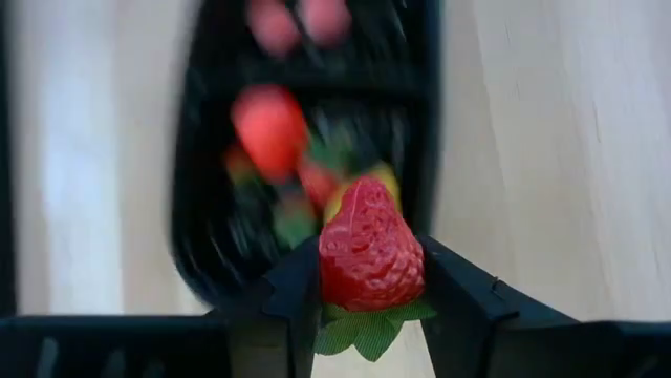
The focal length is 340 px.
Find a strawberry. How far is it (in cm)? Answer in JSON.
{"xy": [371, 257], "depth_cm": 8.1}
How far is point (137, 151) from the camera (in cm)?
24.7
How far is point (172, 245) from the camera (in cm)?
19.0
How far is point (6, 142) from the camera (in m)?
0.267
